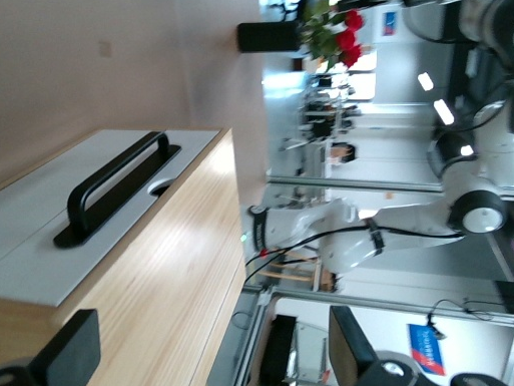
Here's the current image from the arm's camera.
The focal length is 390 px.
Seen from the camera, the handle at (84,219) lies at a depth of 31.6 centimeters.
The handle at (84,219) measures 4.0 centimeters across.
